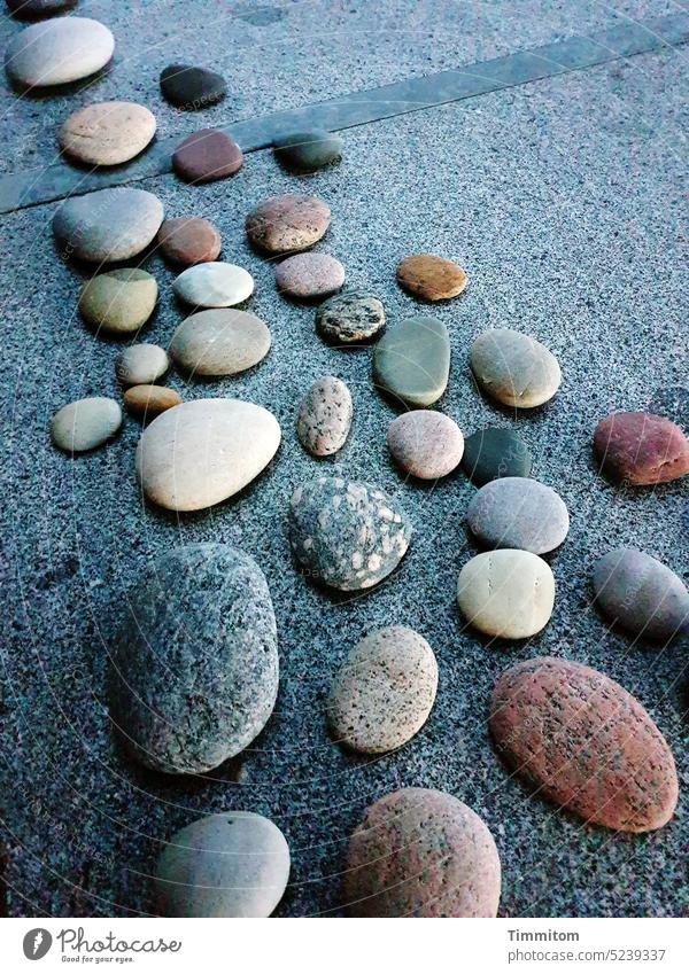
how far is it the small round pebble at (422, 859) to the red speckled stone at (583, 745)
(in inches) Roughly is fine. Reply in plain English.
Answer: The segment joining the small round pebble at (422, 859) and the red speckled stone at (583, 745) has a length of 3 inches.
I'm trying to figure out how much farther back pixel (578, 597) is than the small round pebble at (422, 859). Any idea (inches)? Roughly is fine. Reply in plain English.
Answer: Measured from the camera, pixel (578, 597) sits behind the small round pebble at (422, 859) by 4 inches.
Report the point-to-point distance between pixel (208, 360) and pixel (400, 615). (in inches) Roughly is fine. Reply in plain English.
Answer: The vector from pixel (208, 360) to pixel (400, 615) has a length of 7 inches.
From the viewpoint of this shot, is the red speckled stone at (583, 745) under 38 inches away?
Answer: yes
